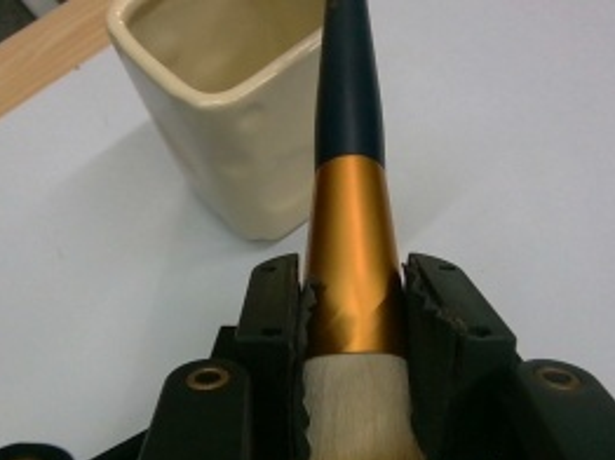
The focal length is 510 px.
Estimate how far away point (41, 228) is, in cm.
29.4
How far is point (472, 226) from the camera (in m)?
0.266
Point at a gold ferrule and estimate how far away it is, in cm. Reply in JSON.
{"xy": [350, 261], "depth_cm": 9.8}
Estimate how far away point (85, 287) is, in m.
0.275
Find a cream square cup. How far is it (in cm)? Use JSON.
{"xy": [219, 55], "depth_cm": 25.3}
